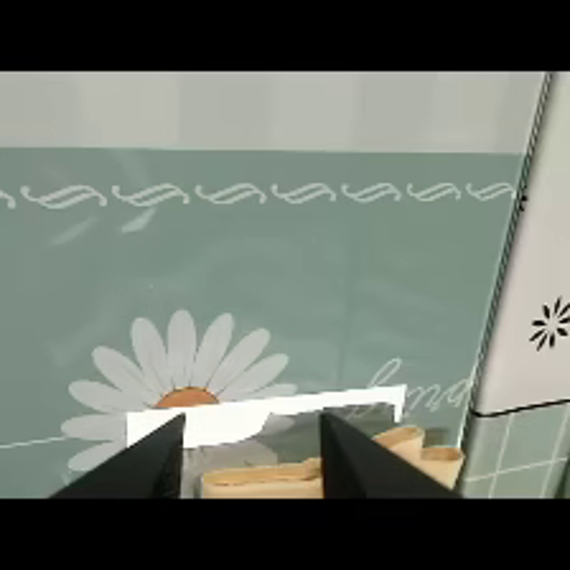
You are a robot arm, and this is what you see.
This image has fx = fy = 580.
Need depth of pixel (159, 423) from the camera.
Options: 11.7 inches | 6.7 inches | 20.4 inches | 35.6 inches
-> 11.7 inches
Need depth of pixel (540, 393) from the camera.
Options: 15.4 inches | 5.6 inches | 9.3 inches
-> 15.4 inches
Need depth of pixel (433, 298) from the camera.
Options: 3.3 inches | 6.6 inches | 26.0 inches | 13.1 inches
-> 13.1 inches
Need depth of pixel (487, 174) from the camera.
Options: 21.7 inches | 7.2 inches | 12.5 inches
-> 12.5 inches
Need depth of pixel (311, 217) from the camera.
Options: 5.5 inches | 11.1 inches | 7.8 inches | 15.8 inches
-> 11.1 inches
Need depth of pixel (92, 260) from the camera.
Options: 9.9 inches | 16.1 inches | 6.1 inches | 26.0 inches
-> 9.9 inches
